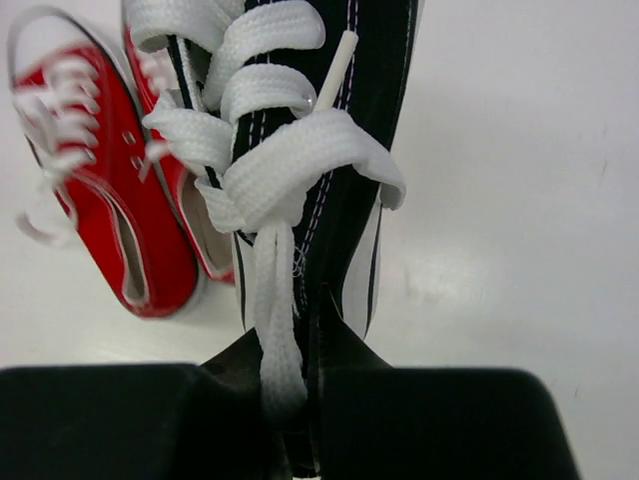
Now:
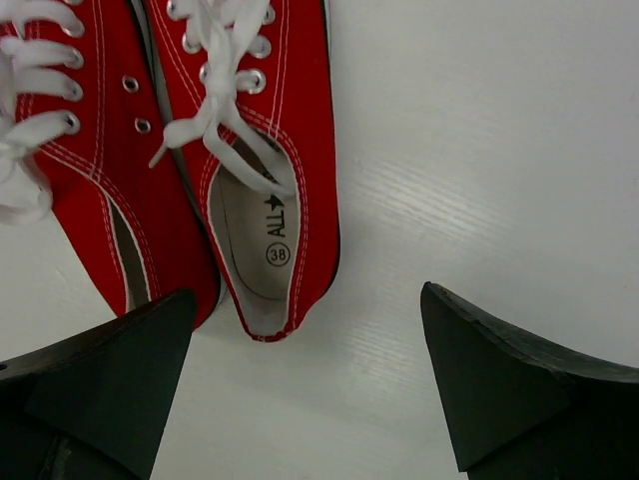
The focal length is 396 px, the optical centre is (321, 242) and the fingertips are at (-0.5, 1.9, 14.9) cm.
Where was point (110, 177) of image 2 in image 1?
[116, 191]
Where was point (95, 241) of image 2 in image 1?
[105, 239]
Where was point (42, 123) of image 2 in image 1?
[72, 156]
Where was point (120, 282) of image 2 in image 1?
[121, 265]
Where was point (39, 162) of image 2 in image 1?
[69, 190]
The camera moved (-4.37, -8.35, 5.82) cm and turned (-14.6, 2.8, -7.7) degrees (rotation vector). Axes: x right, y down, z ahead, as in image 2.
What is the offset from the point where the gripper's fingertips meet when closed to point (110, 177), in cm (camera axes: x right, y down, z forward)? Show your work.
Same point in image 1: (116, 191)
Lens distortion: small
Corrected for the turn = (116, 191) rotated by (14.6, -2.8, 7.7) degrees = (90, 47)
Disparity in y = 47 - 177 = -130 px
Pixels from centre = 47 - 242 = -195 px
Depth = (focal length · move down - pixels from centre · move ahead) / disparity = (396 · (-8.35) - (-195) · 5.82) / (-130) = (-3306.6 - (-1134.9)) / (-130) = -2171.7 / (-130) = 16.7 cm
Right of the camera ≈ -9.0 cm
Down from the camera ≈ -2.8 cm
From the fingertips = (right, down, depth) - fingertips = (-9.0, -2.8, 16.7) - (-0.5, 1.9, 14.9) = (-8.5, -4.7, 1.8) cm
If I closed now, would that point be between the fingertips? no
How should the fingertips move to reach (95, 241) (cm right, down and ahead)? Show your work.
Same point in image 1: (105, 239)
Lens distortion: small
Corrected for the turn = (105, 239) rotated by (14.6, -2.8, 7.7) degrees = (78, 101)
Disparity in y = 101 - 241 = -140 px
Pixels from centre = 101 - 242 = -141 px
Depth = (focal length · move down - pixels from centre · move ahead) / disparity = (396 · (-8.35) - (-141) · 5.82) / (-140) = (-3306.6 - (-820.62)) / (-140) = -2485.98 / (-140) = 17.8 cm
Right of the camera ≈ -10.3 cm
Down from the camera ≈ -0.1 cm
From the fingertips = (right, down, depth) - fingertips = (-10.3, -0.1, 17.8) - (-0.5, 1.9, 14.9) = (-9.8, -2.0, 2.9) cm
If I closed now, would that point be between the fingertips? no
